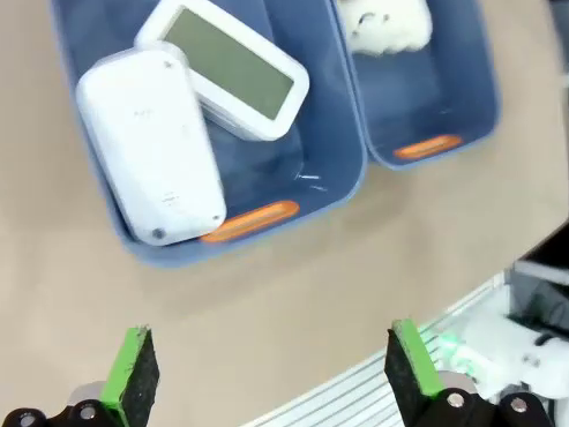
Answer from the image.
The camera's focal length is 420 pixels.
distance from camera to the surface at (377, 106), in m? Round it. 0.43 m.
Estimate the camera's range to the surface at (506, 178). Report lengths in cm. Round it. 57 cm.
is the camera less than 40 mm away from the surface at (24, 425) No.
